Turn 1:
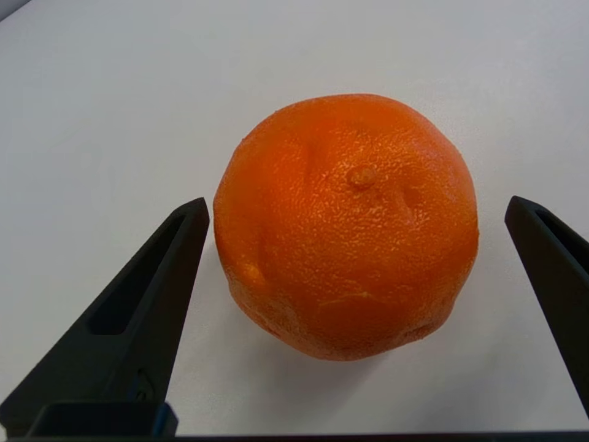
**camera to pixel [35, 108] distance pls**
0.184 meters

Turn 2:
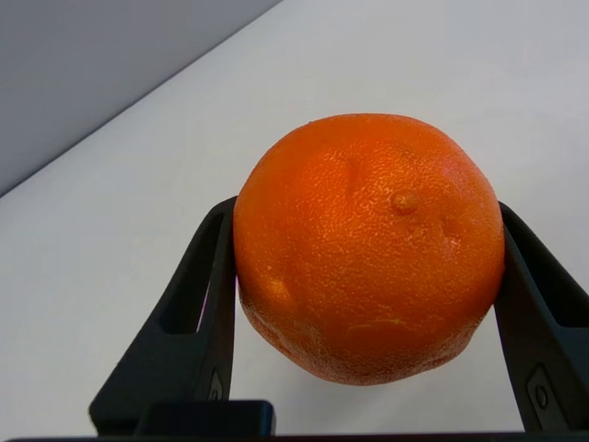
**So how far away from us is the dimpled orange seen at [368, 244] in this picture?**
0.079 meters

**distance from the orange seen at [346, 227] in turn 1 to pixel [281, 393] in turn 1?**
0.092 meters

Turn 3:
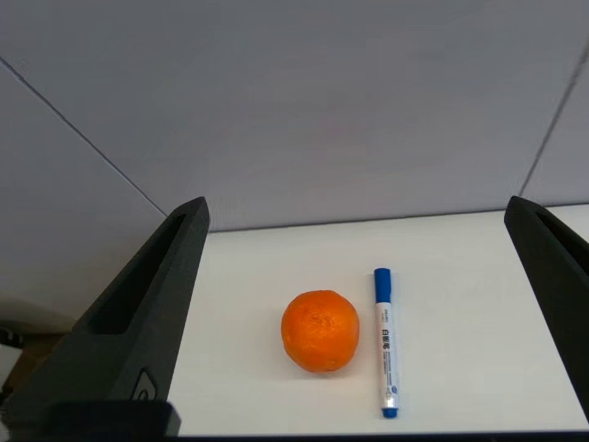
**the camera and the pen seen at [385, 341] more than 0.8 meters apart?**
nope

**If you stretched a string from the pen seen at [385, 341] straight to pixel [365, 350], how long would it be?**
0.027 meters

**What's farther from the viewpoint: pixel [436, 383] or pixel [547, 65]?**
pixel [436, 383]

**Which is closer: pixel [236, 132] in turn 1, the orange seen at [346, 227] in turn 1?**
the orange seen at [346, 227] in turn 1

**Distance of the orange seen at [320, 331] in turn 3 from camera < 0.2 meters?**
nope

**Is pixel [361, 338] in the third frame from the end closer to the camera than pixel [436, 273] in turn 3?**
yep

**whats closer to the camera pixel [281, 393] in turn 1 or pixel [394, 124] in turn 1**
pixel [394, 124] in turn 1

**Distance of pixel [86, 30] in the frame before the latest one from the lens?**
0.215 meters

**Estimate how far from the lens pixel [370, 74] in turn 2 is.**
0.253 meters

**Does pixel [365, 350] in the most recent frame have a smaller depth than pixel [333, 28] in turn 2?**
nope

